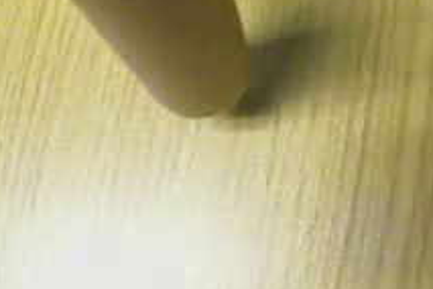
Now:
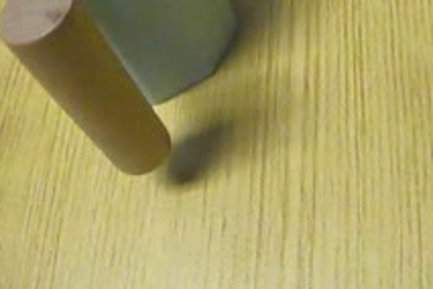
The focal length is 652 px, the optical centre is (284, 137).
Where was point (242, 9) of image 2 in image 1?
out of view
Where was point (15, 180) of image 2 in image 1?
out of view
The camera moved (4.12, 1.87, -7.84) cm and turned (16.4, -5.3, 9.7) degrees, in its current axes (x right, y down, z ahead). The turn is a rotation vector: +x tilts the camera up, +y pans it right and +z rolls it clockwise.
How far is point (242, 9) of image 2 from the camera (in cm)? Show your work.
Same point in image 1: out of view, so can't triangulate
Depth ≈ 25.3 cm
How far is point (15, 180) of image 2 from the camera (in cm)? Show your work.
Same point in image 1: out of view, so can't triangulate
Depth ≈ 23.3 cm
